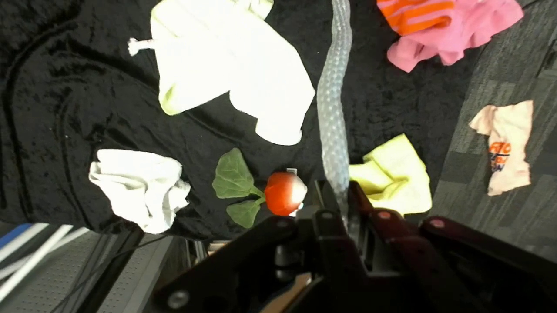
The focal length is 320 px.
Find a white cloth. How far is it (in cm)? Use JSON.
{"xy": [136, 175], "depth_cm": 61.9}
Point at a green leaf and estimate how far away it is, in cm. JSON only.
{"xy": [242, 211], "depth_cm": 67.5}
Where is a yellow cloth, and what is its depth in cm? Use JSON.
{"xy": [391, 177], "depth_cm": 57.1}
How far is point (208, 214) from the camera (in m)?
0.694
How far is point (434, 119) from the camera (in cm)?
53.3
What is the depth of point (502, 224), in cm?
161.3
